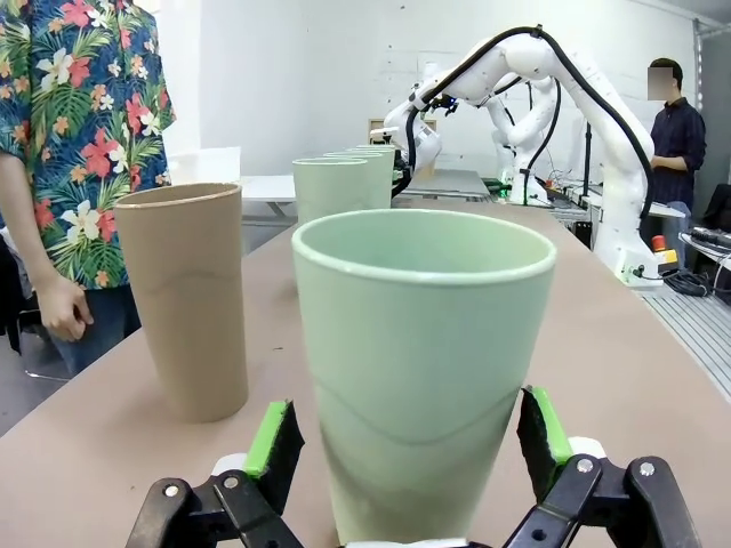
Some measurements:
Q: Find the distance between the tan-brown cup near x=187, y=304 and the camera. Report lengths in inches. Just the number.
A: 9.5
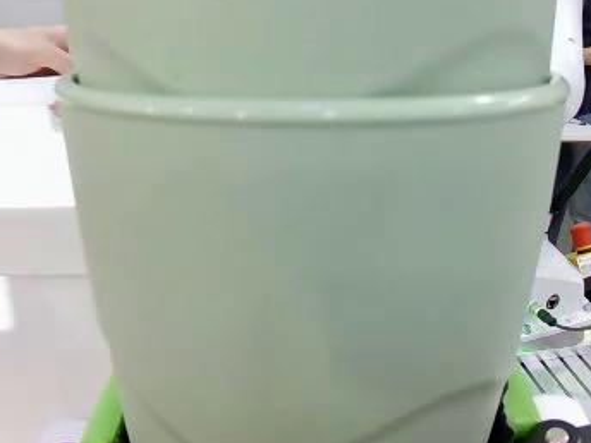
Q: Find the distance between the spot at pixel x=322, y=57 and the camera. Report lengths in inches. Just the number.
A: 2.5
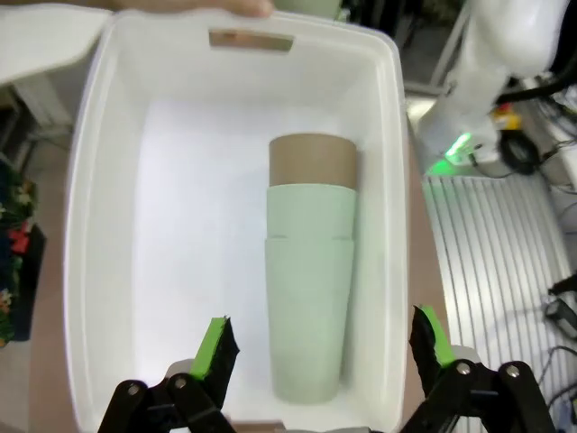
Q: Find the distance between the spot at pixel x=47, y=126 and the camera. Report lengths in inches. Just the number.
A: 64.5
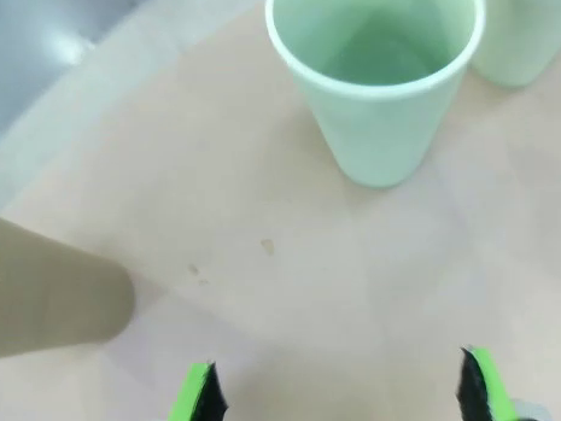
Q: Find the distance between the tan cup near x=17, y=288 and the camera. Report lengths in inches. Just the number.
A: 7.6
